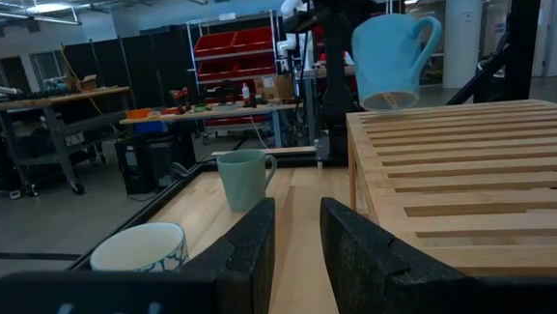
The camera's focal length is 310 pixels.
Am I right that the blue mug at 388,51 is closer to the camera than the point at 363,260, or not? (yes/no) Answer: no
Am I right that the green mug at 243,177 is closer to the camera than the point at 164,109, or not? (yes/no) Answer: yes
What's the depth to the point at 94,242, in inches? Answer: 90.4 in
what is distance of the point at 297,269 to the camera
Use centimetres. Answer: 39.7 cm
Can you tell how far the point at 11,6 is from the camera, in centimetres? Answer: 490.9 cm
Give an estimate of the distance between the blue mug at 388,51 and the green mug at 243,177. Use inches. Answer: 12.0 in
